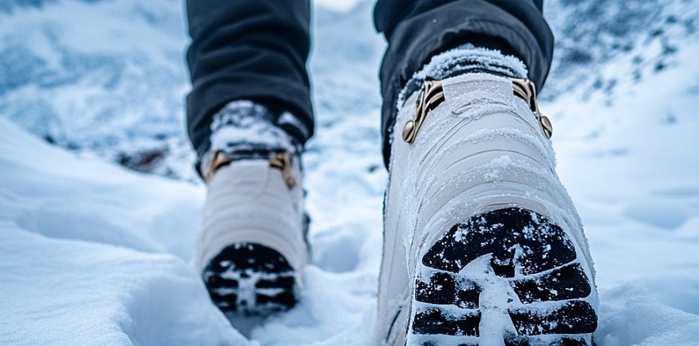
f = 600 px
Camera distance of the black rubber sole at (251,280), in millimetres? 553 mm from the camera.
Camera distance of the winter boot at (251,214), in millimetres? 568 mm from the camera.
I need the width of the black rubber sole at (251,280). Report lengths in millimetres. It measures about 86 mm.
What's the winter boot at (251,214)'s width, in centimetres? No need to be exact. That'd be about 10 cm.
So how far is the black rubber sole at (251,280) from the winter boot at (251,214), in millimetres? Somewhere around 62 mm.
